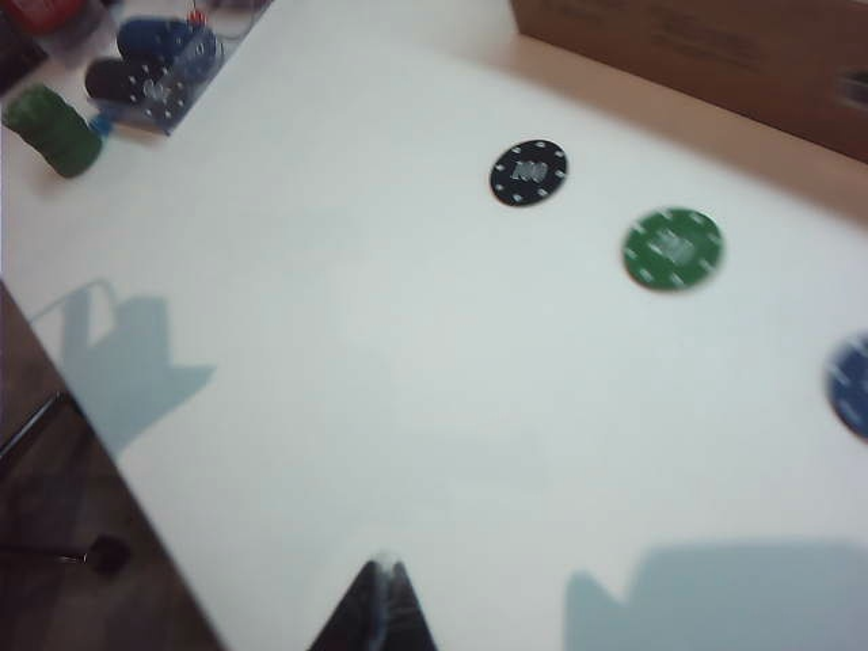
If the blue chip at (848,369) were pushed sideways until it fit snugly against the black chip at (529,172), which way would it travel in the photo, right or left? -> Left
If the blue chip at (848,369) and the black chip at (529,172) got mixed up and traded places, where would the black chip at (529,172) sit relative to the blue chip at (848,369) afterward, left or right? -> Right
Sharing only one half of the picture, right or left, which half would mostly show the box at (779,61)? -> Right
